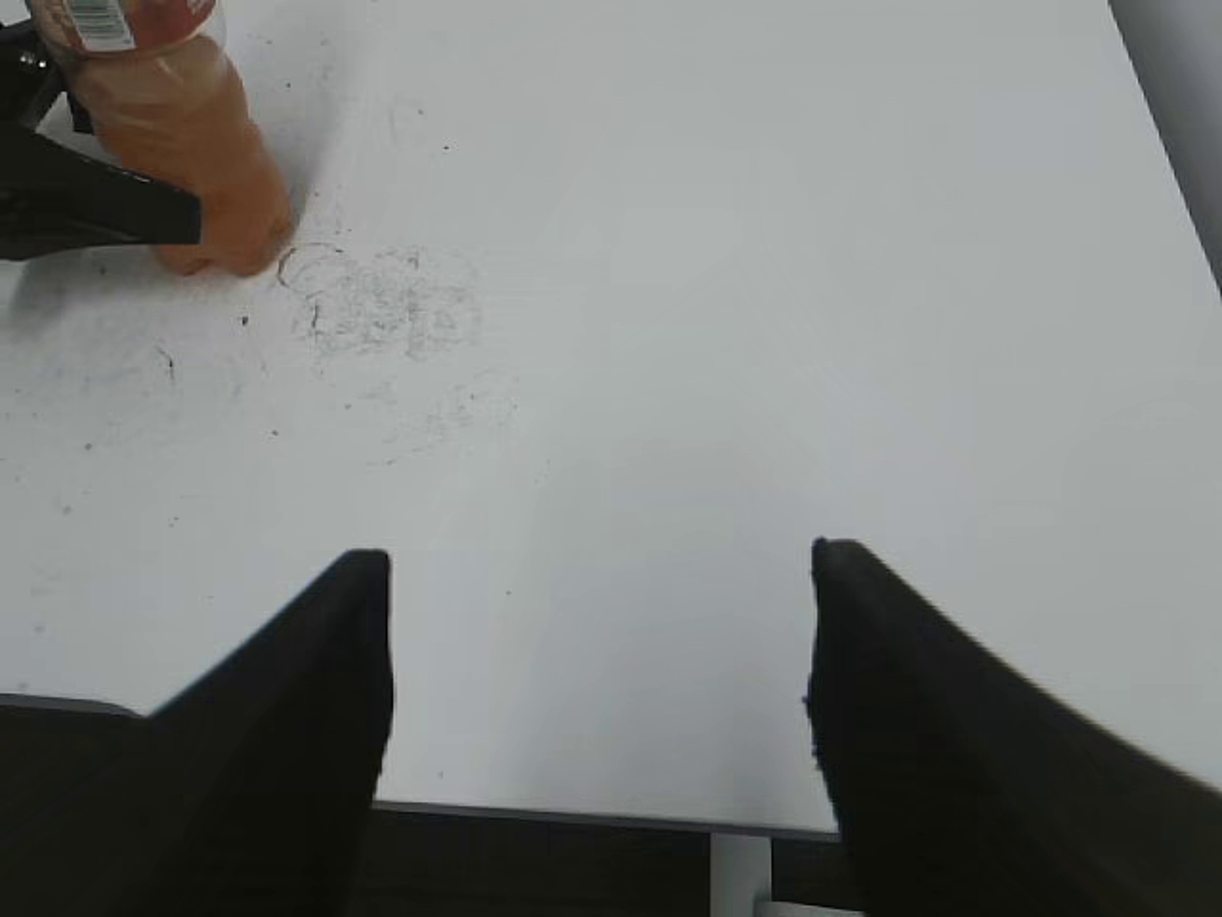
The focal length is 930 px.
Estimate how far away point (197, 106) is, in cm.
33.3
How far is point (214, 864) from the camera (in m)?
0.069
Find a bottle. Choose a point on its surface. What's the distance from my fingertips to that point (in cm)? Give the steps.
Where the fingertips would meet: pixel (606, 620), depth: about 12.1 cm
Bottle: pixel (155, 81), depth: about 31.6 cm
Forward = object depth - fingertip depth = 31.6 - 12.1 = 19.5 cm
Right of the fingertips: about -15.3 cm
Down from the fingertips: about -14.0 cm
Total distance = sqrt(forward^2 + right^2 + down^2) = sqrt(19.5^2 + (-15.3)^2 + (-14.0)^2) = 28.5 cm
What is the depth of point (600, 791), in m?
0.296
